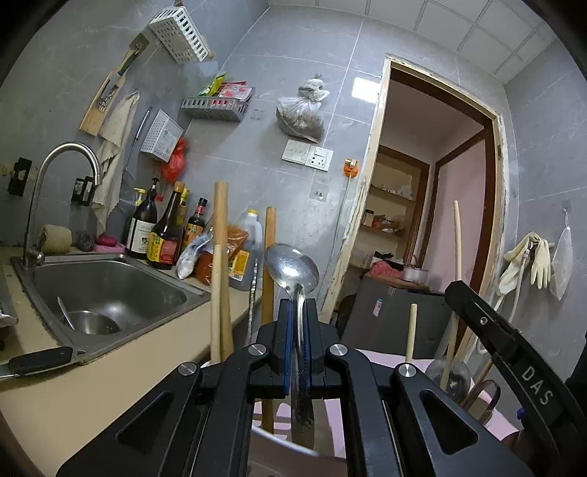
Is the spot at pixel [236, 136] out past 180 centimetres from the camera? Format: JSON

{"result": false}

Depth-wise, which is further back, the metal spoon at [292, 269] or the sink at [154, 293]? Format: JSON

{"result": "sink"}

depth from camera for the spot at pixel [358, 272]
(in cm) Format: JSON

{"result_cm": 202.8}

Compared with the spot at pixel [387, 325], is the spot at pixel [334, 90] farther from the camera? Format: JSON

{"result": false}

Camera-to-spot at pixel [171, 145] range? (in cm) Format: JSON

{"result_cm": 66.2}

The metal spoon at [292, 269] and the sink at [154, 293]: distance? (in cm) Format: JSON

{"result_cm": 53.9}

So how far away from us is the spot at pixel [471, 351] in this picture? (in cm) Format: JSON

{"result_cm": 69.8}

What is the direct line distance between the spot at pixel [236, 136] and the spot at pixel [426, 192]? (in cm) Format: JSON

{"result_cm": 188.1}

